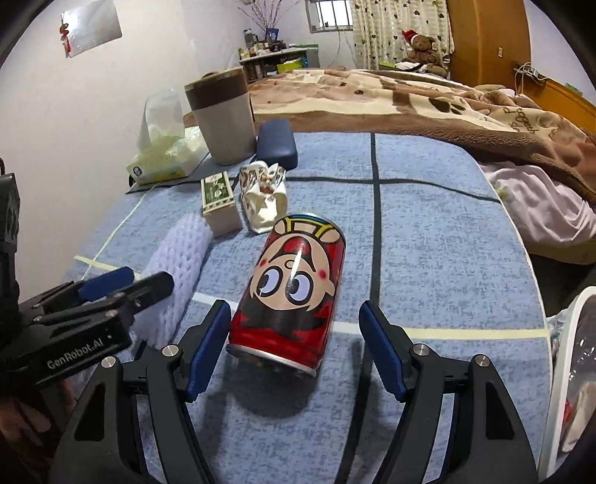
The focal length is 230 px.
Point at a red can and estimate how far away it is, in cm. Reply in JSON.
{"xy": [288, 298], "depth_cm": 9.9}
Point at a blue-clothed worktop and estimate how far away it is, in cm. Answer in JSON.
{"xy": [428, 242], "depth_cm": 15.9}
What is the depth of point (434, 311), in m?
0.12
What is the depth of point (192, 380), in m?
0.06
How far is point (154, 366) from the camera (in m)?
0.06
